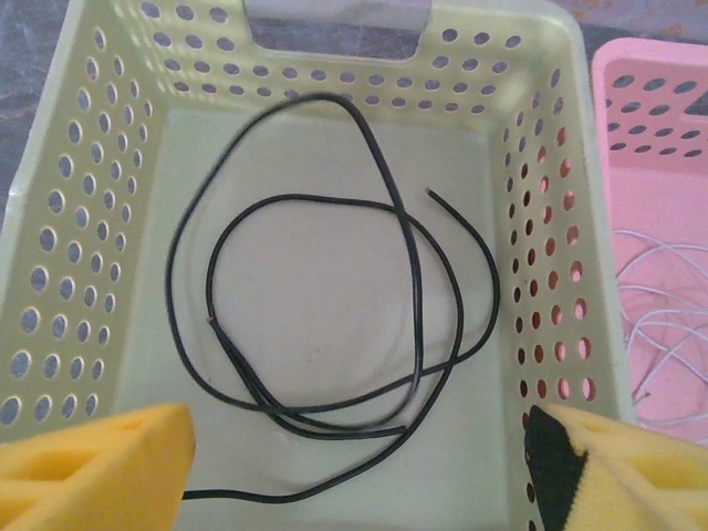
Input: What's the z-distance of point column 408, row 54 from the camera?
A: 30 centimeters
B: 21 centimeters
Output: B
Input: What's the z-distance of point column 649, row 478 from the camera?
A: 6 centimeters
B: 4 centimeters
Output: A
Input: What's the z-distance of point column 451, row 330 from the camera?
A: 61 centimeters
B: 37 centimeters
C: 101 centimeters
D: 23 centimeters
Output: D
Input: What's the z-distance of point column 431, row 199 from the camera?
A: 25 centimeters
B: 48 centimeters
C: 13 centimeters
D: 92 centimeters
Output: A
